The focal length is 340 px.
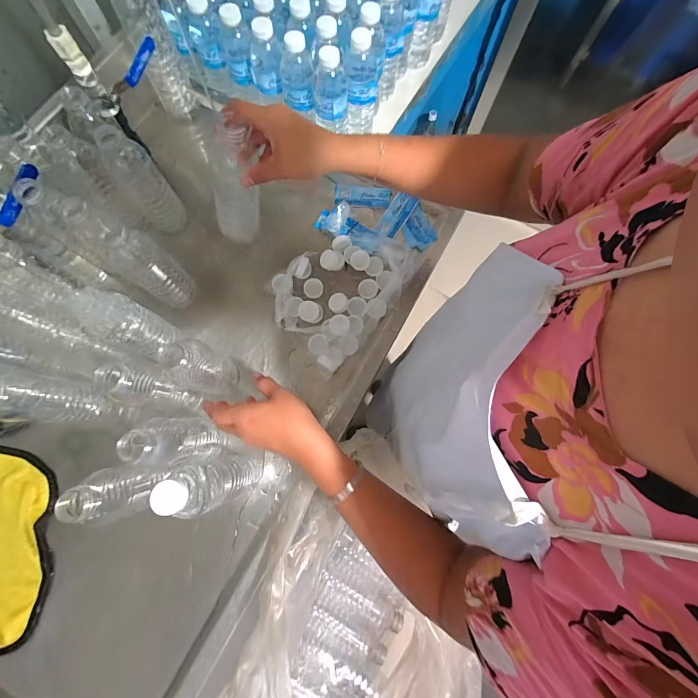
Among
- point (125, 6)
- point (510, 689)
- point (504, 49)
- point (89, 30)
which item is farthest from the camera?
point (504, 49)

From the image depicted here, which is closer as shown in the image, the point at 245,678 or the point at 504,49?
the point at 245,678

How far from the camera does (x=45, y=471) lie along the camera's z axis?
1.542ft

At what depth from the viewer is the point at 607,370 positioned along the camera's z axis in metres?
0.18

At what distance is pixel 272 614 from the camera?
1.319 ft

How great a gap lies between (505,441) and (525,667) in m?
0.14

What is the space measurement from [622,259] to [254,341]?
1.473 feet

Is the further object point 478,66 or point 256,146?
point 478,66

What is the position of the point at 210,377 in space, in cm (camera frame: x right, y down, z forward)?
(-20.8, 4.3, 50.3)

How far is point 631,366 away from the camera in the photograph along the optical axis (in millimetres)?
171

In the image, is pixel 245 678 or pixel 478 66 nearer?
pixel 245 678

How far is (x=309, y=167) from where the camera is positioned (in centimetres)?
38.1

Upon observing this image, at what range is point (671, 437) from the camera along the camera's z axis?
0.15 metres

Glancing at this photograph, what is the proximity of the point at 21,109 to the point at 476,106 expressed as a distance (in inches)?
55.54

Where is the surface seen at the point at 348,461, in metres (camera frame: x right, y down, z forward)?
(0.000, 0.120, 0.356)

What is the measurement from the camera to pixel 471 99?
4.214 feet

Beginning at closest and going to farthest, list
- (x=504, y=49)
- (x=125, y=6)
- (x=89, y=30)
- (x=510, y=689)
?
1. (x=510, y=689)
2. (x=125, y=6)
3. (x=89, y=30)
4. (x=504, y=49)

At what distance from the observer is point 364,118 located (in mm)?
602

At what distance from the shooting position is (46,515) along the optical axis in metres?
0.46

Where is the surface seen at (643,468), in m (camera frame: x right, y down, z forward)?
(0.138, 0.056, 0.157)

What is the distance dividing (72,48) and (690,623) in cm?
72.9

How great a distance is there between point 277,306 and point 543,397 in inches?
16.10

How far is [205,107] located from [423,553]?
2.600 feet
